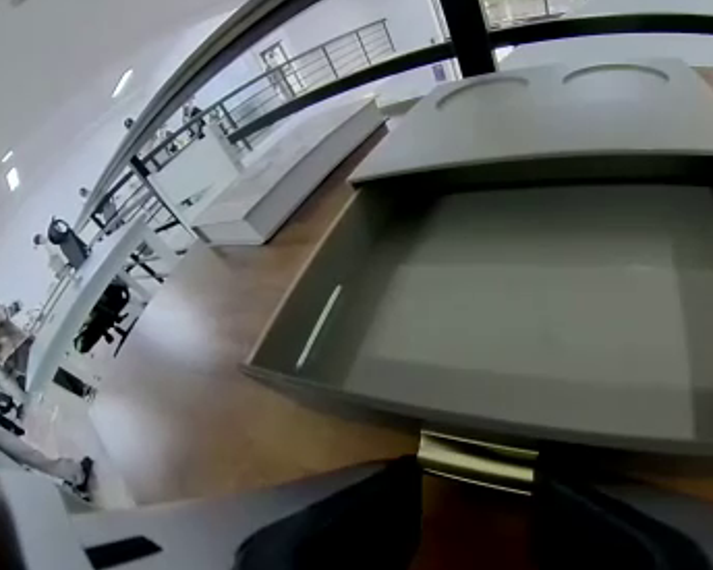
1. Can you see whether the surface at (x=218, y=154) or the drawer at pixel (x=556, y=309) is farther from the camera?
the surface at (x=218, y=154)
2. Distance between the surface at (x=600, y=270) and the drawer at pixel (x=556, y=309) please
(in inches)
around 1.3 inches
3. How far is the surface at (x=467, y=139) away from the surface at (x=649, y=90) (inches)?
around 5.3 inches
